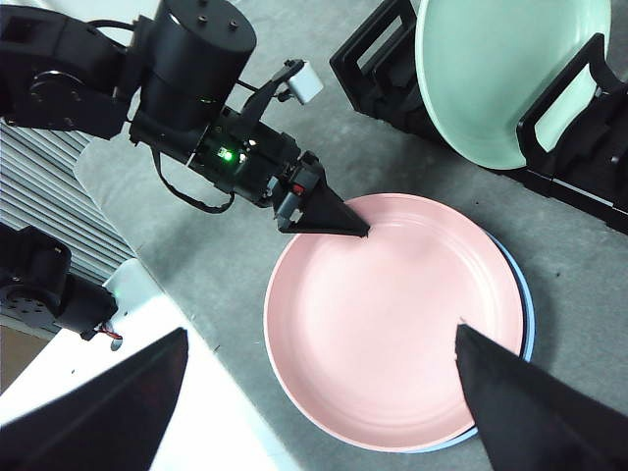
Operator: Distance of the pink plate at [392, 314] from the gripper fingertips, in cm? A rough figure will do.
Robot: approx 28 centimeters
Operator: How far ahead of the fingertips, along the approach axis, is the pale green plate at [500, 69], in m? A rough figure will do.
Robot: Approx. 0.29 meters.
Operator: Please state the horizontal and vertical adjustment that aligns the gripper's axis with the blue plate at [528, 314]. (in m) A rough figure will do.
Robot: You'd move 0.15 meters right and 0.10 meters down.
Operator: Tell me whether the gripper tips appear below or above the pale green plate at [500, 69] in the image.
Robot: In the image, the gripper tips are below the pale green plate at [500, 69].
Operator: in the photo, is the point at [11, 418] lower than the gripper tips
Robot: Yes.
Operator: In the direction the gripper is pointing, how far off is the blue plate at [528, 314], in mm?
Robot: Approx. 182 millimeters.
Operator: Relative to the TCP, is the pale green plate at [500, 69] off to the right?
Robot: Yes
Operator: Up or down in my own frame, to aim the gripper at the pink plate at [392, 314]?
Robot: Move the gripper down.
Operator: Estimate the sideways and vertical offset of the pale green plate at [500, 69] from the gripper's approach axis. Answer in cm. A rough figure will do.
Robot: You'd move 15 centimeters right and 7 centimeters up.
